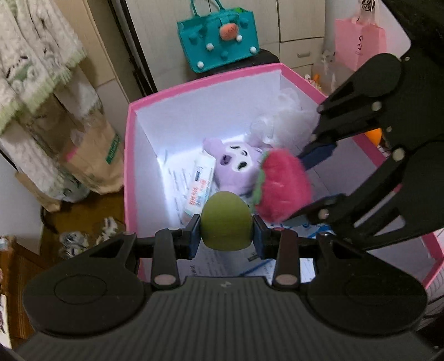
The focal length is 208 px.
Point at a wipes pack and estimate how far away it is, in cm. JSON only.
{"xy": [198, 184], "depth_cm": 22.1}
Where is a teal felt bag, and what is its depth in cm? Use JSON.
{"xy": [219, 36], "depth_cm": 65.5}
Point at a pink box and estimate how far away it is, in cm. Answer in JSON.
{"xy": [194, 83], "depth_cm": 23.2}
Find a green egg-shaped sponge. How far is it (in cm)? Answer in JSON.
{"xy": [226, 221], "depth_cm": 14.0}
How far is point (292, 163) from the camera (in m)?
0.16
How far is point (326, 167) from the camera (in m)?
0.23
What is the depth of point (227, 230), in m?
0.14
